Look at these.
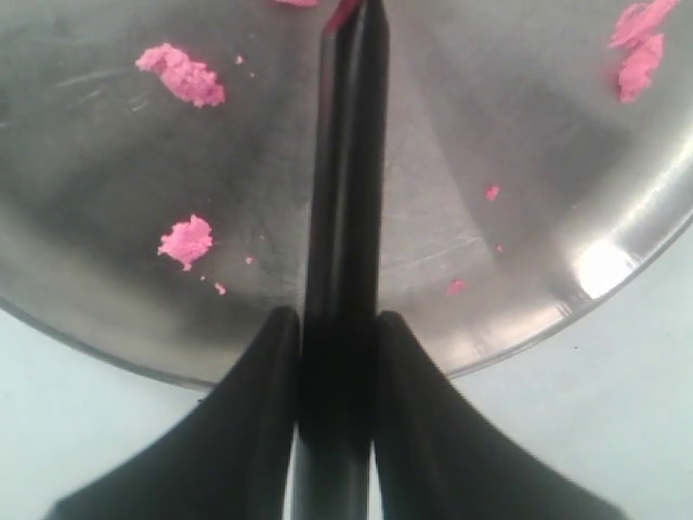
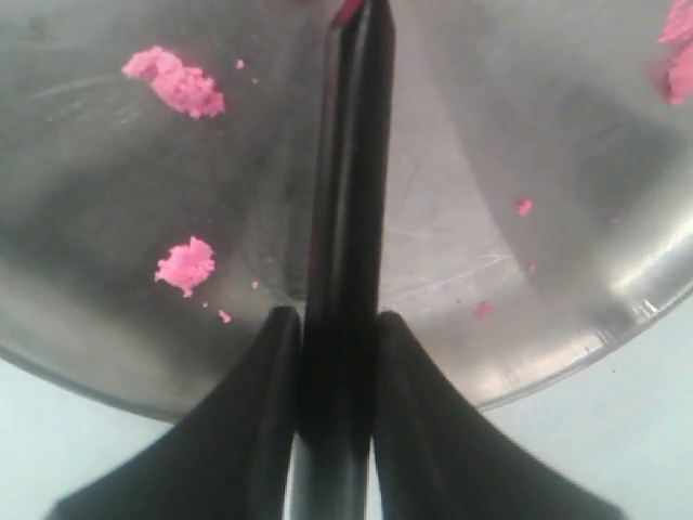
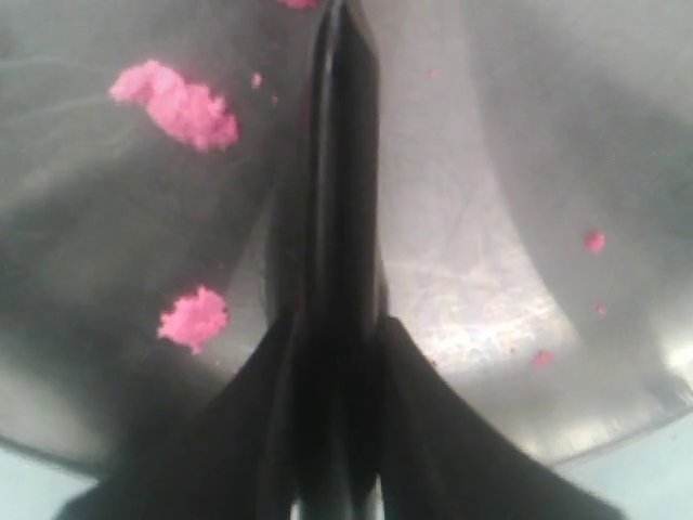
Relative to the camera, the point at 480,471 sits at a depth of 6.8 centimeters.
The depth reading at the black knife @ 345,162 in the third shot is 10.6 centimeters.
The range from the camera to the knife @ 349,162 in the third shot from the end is 11.2 centimeters.
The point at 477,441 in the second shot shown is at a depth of 7.5 centimeters.
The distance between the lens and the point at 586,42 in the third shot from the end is 16.4 centimeters.
